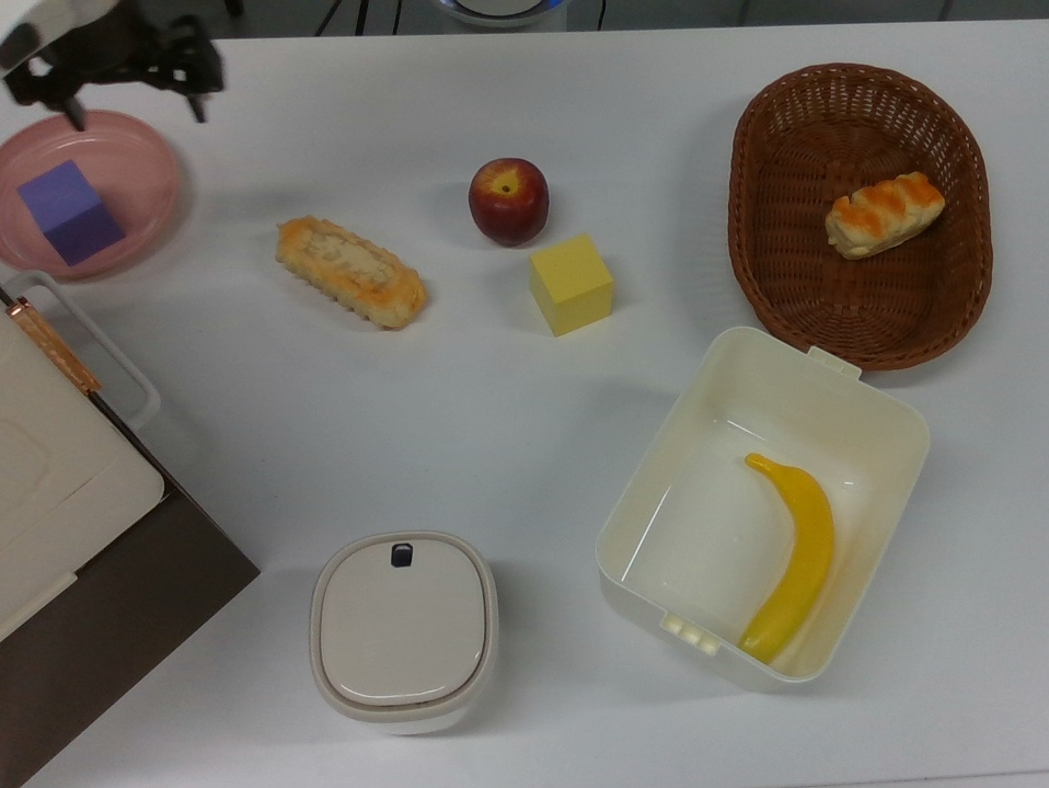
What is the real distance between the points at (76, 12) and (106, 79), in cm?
12.1
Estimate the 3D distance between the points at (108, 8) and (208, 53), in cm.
9.6
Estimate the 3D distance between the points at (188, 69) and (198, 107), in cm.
3.5
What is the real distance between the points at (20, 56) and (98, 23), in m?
0.055
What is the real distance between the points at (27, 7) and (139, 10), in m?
0.103
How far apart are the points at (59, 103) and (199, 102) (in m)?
0.099
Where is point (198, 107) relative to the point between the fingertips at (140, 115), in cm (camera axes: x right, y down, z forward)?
5.0, -0.3, -1.0
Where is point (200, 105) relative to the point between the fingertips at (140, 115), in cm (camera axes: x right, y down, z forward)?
5.3, -0.4, -1.2
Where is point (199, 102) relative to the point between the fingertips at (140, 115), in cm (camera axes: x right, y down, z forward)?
5.4, -0.5, -1.7
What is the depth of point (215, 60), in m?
0.741
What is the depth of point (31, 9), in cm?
57.4
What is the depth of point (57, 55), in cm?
64.3
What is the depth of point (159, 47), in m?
0.694
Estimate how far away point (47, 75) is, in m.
0.727
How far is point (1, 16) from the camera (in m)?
0.571
